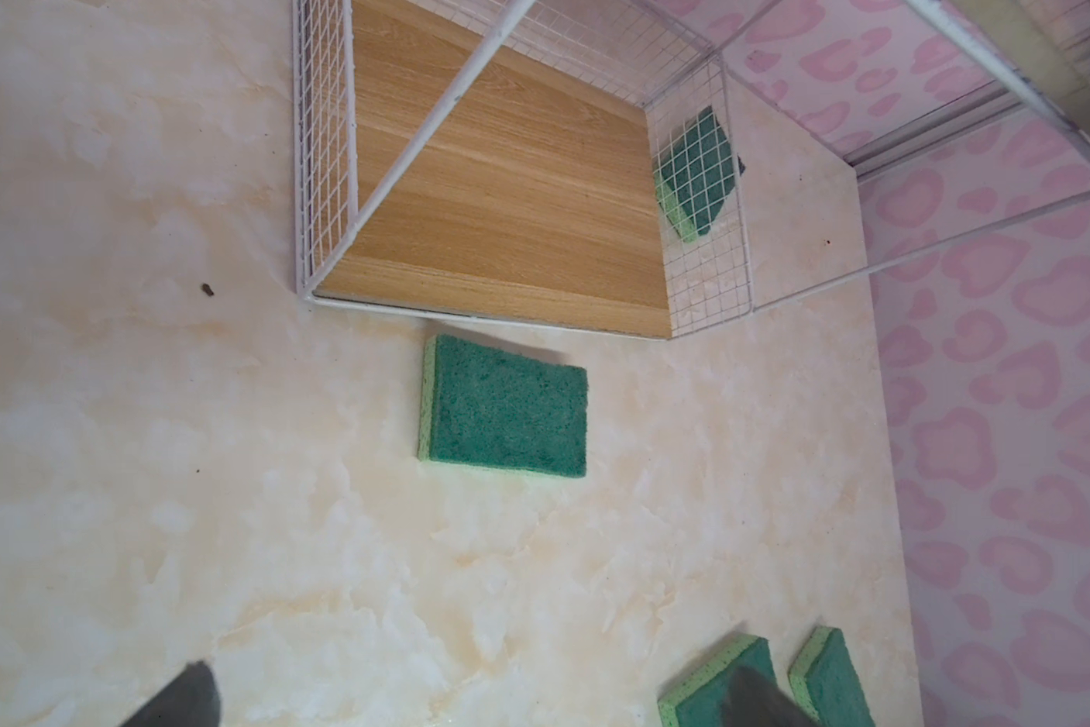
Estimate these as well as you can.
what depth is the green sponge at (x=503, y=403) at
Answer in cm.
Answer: 31.5 centimeters
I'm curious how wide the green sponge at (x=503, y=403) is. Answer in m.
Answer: 0.067 meters
